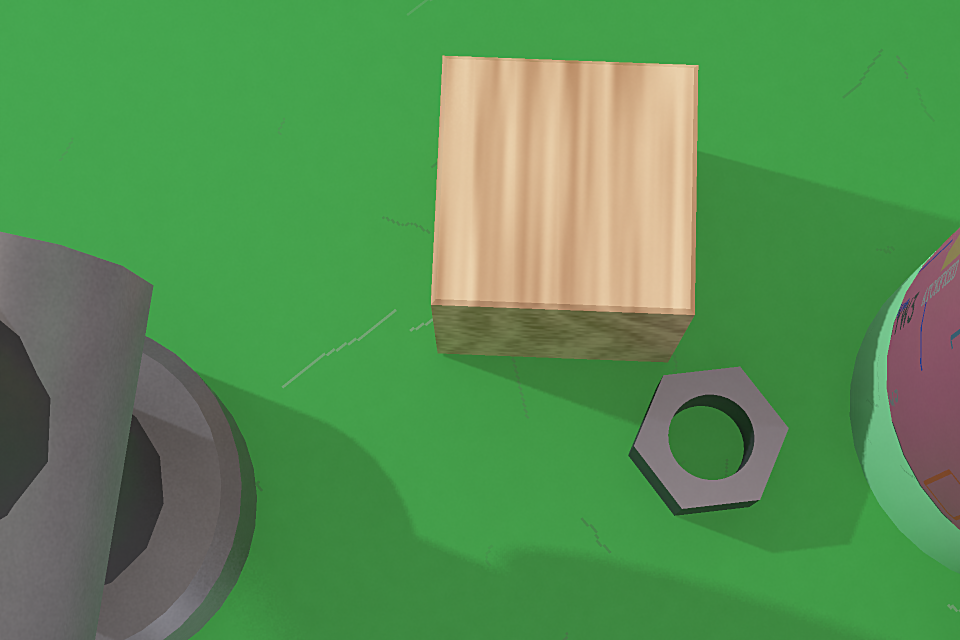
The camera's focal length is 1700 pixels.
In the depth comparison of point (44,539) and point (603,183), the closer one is point (44,539).
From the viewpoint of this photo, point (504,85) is 379 millimeters away.
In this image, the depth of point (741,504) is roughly 407 millimeters.
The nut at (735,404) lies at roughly 407 millimeters from the camera.
